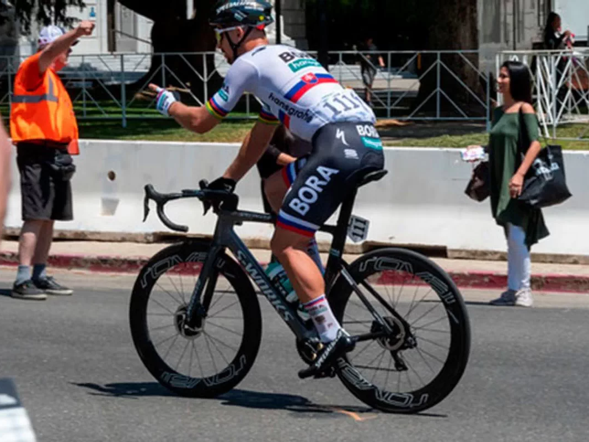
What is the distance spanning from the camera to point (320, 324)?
536 centimetres

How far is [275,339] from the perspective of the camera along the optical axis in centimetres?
742

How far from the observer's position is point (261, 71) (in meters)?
5.31

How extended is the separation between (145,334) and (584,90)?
577 inches

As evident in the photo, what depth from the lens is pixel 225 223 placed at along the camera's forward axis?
5.69 meters

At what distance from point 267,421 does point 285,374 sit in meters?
0.94

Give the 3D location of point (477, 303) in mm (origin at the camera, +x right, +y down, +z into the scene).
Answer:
(1344, 608, 9062)

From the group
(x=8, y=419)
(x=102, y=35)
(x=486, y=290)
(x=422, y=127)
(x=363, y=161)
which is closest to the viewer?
(x=8, y=419)

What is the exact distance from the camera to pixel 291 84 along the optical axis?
5301 mm

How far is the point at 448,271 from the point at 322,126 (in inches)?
194

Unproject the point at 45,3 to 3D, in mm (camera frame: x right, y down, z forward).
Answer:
(-5996, -5232, 29741)

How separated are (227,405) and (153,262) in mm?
758

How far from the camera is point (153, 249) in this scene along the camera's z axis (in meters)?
11.4

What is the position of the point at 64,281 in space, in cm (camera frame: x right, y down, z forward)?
(-191, 50, 1025)

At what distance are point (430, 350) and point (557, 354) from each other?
1.91 m

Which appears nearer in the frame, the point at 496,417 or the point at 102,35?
the point at 496,417

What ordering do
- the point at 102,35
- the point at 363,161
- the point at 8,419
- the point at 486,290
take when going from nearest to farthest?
the point at 8,419, the point at 363,161, the point at 486,290, the point at 102,35

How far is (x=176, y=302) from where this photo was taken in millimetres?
5859

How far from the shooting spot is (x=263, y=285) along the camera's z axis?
18.4 ft

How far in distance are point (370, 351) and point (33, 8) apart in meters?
26.2

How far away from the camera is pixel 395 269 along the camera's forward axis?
5.32 metres

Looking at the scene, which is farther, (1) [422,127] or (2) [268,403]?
(1) [422,127]
